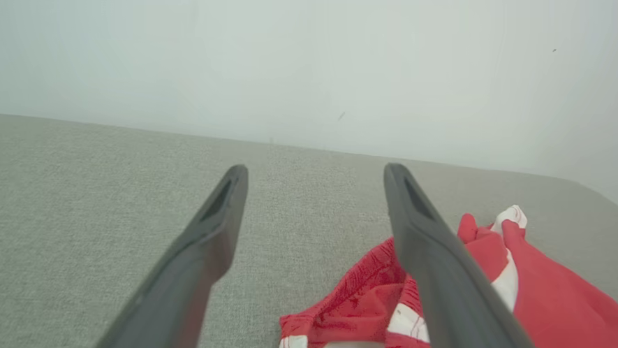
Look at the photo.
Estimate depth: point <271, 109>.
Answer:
0.625 metres.
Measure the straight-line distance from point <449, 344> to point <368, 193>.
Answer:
0.335 metres.
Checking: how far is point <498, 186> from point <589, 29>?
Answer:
0.416 metres.
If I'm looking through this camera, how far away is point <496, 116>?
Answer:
0.689 metres.
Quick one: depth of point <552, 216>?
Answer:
0.437 metres.
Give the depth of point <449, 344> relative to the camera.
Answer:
0.064 metres.
